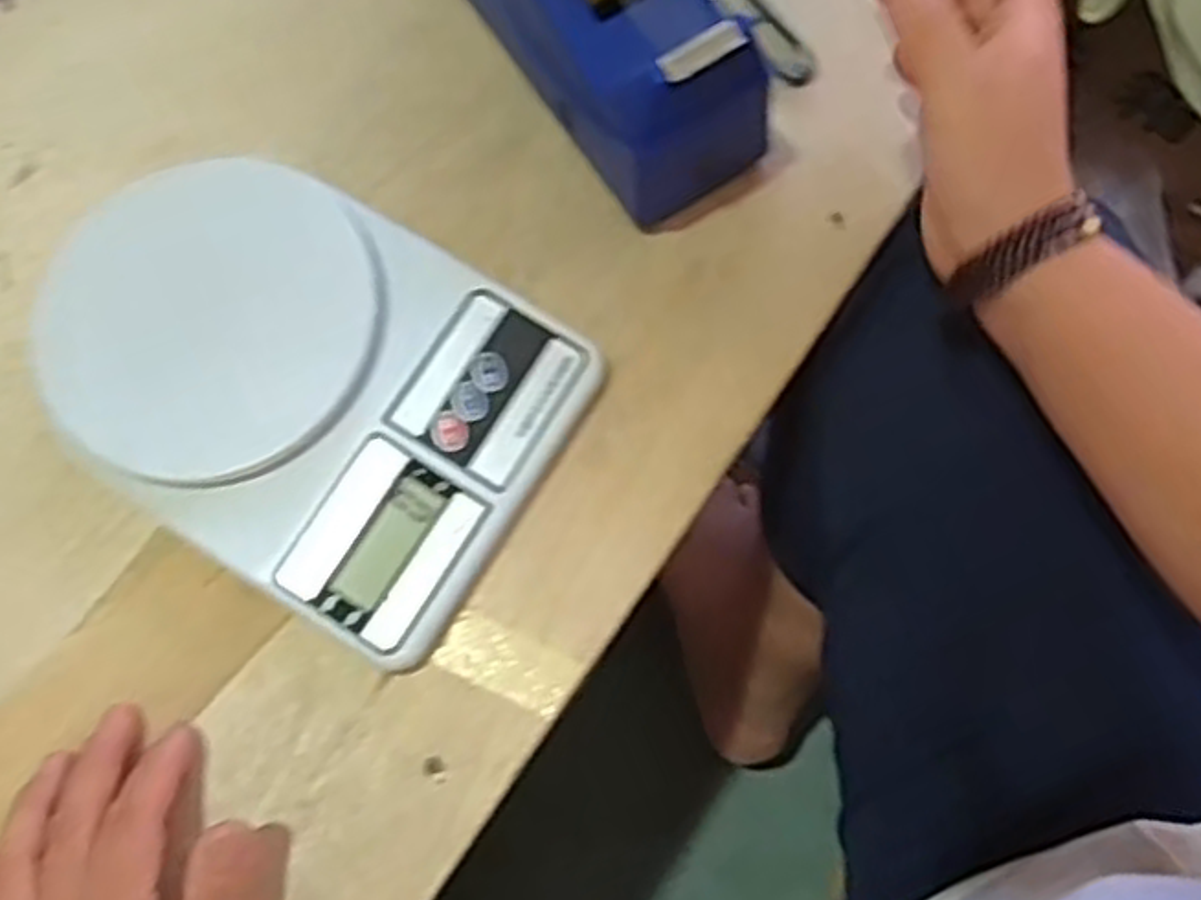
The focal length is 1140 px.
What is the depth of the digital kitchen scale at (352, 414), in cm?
46.3
